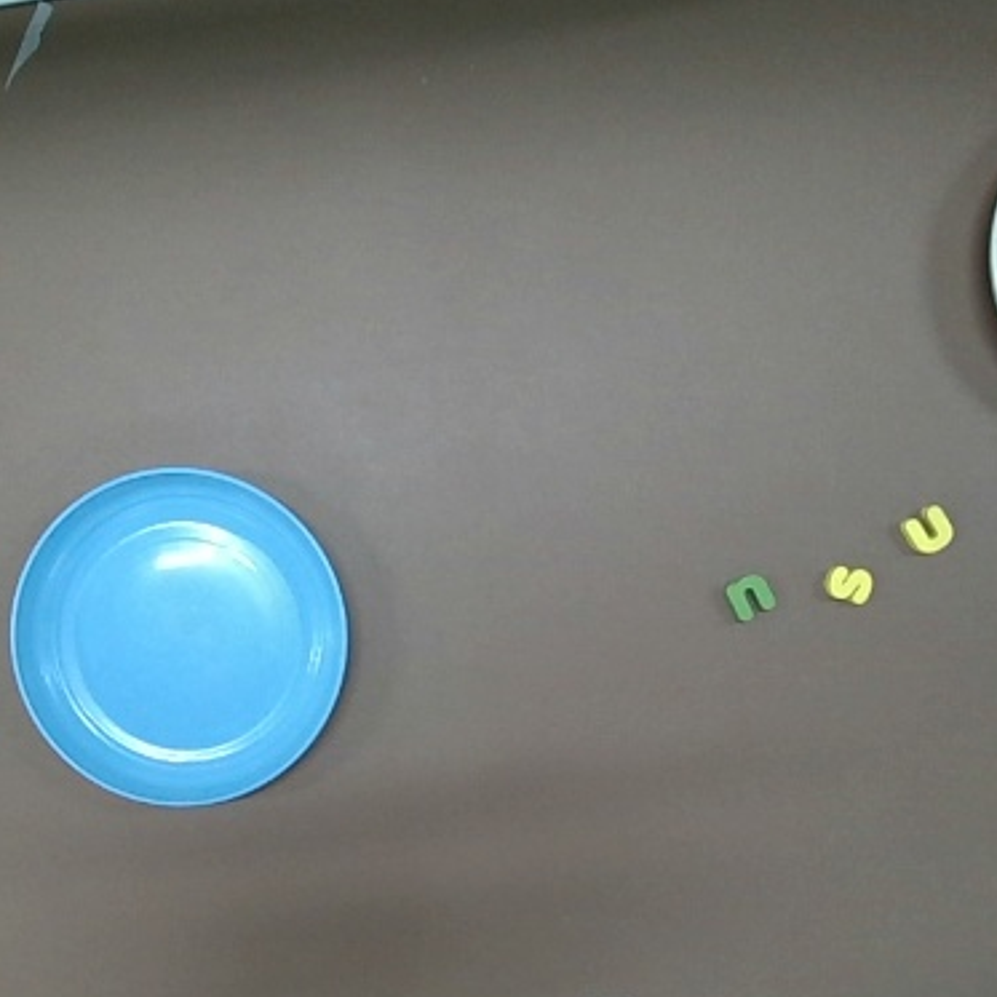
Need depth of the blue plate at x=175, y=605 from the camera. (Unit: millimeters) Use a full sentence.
Looking through the camera, the blue plate at x=175, y=605 is about 620 mm away.
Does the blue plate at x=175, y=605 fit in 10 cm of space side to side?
Nope.
